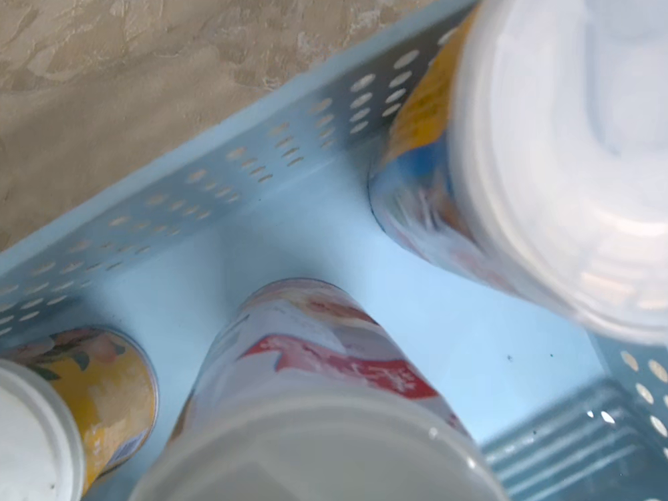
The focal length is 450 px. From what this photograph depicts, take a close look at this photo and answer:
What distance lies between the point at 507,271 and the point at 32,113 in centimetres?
22.4

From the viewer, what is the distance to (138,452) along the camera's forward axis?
8.26 inches

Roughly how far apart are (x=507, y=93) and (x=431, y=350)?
158mm

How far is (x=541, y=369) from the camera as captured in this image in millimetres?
209

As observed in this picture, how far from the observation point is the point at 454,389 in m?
0.209

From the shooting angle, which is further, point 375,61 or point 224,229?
point 224,229

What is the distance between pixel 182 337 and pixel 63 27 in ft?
0.468

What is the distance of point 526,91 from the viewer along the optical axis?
6.7cm

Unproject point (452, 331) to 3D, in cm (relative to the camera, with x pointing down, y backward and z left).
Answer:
(3.6, -20.9, -5.5)

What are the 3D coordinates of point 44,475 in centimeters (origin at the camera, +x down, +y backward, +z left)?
(6.6, -13.6, 9.1)

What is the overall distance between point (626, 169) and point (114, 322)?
20.8 centimetres

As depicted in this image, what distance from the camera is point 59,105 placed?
20.8cm

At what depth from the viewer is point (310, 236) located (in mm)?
208

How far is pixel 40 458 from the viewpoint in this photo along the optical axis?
136 millimetres

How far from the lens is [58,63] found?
20.8cm

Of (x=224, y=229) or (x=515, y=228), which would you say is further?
(x=224, y=229)

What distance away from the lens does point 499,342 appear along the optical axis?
0.209 m

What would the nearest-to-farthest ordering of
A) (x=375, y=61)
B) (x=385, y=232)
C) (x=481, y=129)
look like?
1. (x=481, y=129)
2. (x=375, y=61)
3. (x=385, y=232)

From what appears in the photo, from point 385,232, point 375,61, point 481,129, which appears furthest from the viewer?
point 385,232

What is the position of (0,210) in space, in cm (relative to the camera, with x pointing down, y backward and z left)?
(-1.7, -21.1, 15.8)

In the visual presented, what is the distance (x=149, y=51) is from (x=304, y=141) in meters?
0.096

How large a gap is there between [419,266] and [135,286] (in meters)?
0.132
